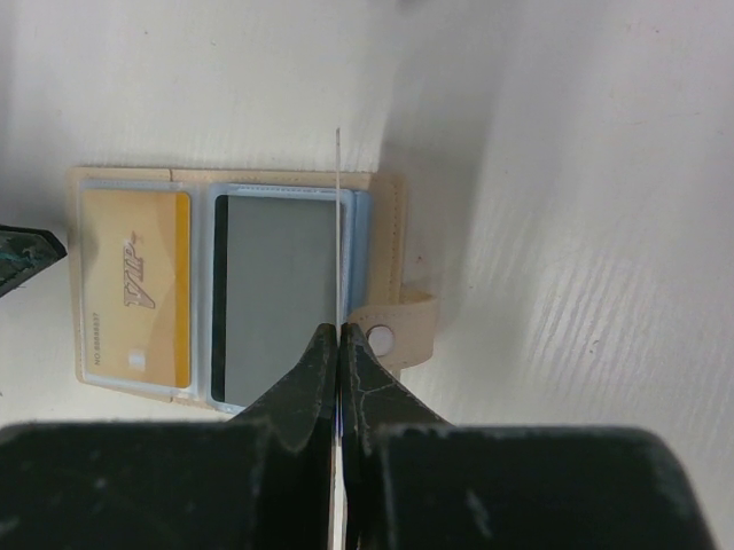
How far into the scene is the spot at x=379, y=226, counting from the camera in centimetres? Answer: 18.2
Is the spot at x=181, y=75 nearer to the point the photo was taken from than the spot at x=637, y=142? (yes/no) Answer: no
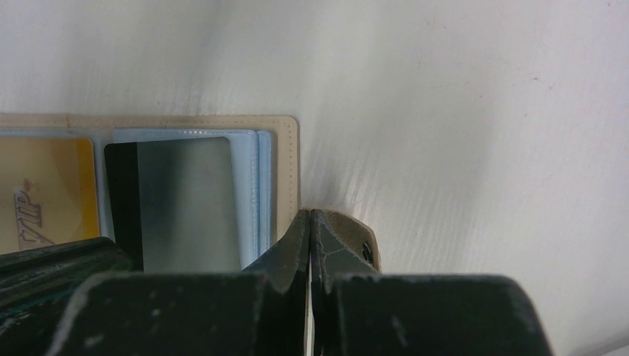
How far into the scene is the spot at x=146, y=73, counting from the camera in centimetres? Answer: 14.2
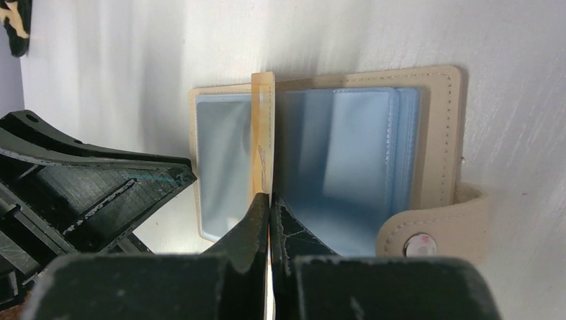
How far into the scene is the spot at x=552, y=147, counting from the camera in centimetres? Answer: 9.9
